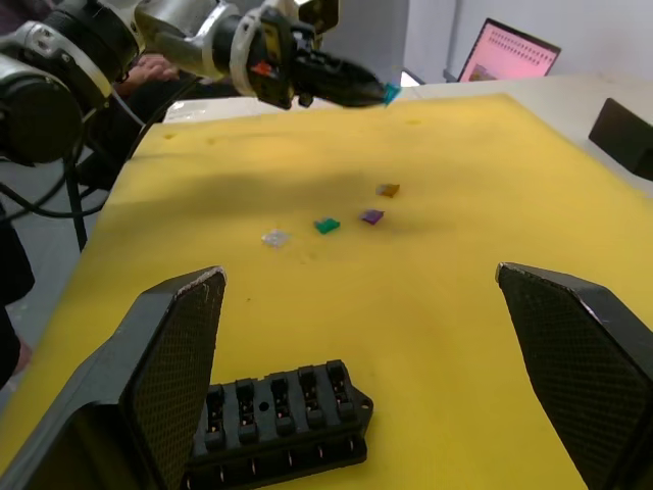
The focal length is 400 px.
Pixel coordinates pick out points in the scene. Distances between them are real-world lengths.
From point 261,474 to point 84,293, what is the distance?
0.204 m

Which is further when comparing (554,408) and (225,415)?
(225,415)

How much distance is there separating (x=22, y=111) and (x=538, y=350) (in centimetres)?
33.0

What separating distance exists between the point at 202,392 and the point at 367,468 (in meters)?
0.147

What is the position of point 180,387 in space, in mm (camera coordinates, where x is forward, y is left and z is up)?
(72, 26, -26)

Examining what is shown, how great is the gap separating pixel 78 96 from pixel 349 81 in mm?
214

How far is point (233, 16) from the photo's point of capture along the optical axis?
0.332 metres

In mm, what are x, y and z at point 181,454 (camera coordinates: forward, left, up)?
(73, 27, -38)

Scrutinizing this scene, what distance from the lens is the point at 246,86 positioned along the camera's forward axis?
341mm

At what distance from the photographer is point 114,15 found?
1.023 ft

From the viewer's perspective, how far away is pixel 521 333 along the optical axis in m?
0.094

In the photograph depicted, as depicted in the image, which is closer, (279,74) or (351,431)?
(351,431)

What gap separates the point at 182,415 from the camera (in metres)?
0.074

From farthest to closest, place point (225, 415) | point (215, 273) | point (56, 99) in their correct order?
point (56, 99)
point (225, 415)
point (215, 273)

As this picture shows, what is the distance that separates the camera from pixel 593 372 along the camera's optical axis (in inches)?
2.68

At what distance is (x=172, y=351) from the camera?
0.069 m

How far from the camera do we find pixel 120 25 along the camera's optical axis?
0.316m

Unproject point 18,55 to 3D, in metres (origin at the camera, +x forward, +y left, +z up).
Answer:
(0.280, 0.217, 0.134)

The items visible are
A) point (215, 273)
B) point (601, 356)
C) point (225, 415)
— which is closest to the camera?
point (601, 356)

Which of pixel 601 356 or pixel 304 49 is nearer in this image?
pixel 601 356

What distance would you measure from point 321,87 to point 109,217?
228mm

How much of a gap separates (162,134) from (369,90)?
1.012 ft

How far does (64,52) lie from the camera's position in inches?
11.57
